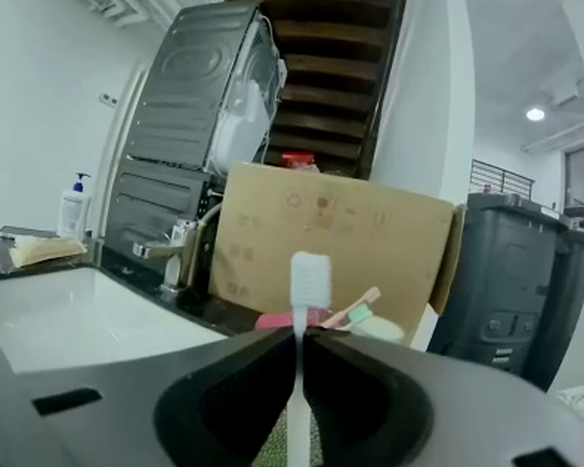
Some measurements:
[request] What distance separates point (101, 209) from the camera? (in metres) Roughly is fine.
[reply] 2.06 metres
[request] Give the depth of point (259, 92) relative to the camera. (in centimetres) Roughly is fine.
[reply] 89 centimetres
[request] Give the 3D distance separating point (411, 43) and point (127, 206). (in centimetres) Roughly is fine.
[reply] 190 centimetres
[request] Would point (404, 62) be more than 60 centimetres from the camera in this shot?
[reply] Yes
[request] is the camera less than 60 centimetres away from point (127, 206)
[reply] No
